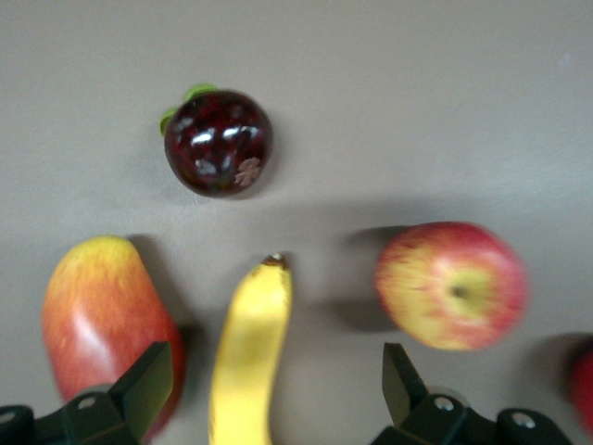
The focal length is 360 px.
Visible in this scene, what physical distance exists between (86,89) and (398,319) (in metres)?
0.24

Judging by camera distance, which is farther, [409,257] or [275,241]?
[275,241]

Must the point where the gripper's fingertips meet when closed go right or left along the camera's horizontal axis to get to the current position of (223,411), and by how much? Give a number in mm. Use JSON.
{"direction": "left", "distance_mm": 33}

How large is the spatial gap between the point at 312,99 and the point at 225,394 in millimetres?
190

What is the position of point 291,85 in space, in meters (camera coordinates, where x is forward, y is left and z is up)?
(0.237, 0.005, 0.093)

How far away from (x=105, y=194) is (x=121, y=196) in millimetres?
11

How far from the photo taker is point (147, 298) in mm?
204

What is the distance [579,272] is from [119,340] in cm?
29.6

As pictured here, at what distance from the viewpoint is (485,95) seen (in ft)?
0.79

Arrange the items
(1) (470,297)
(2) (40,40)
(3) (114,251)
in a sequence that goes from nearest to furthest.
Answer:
(1) (470,297)
(3) (114,251)
(2) (40,40)

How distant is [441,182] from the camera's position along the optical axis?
0.795 feet

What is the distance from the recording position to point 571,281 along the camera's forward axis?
247 millimetres

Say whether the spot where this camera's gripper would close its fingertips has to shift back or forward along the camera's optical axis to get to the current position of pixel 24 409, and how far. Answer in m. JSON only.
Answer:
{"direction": "back", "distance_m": 0.064}

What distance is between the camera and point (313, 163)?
0.24m

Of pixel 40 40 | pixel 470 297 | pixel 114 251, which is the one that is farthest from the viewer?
pixel 40 40

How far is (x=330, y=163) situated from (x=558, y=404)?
229 millimetres

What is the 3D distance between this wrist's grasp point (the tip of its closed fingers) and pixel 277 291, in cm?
5.1

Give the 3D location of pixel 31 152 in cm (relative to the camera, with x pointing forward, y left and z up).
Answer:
(23.2, 17.5, 4.8)

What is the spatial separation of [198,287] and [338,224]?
0.10m

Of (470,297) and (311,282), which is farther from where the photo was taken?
(311,282)

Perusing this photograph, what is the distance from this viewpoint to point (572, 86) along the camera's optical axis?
0.799ft

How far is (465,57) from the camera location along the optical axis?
9.47 inches

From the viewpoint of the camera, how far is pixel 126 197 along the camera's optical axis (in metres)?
0.23

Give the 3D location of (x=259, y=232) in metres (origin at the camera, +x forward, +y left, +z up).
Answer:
(0.239, 0.026, -0.004)

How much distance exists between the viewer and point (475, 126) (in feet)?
0.79

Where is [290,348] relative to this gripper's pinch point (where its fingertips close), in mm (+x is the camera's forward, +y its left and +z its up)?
(78, -4, -20)

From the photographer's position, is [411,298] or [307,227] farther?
[307,227]
